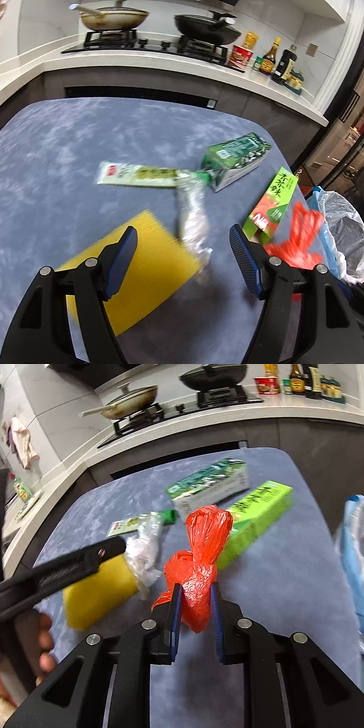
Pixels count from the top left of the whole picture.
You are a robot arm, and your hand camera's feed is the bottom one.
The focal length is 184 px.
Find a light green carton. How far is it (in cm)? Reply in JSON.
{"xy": [258, 520], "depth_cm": 20.2}
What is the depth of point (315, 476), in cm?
61.4
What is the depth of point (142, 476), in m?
0.444
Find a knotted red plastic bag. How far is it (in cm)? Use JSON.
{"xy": [201, 552], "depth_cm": 13.5}
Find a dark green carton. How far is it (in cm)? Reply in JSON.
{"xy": [210, 484], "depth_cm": 24.0}
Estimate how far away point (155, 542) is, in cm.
22.8
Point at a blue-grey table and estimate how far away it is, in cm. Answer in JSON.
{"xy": [278, 582], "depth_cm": 17.3}
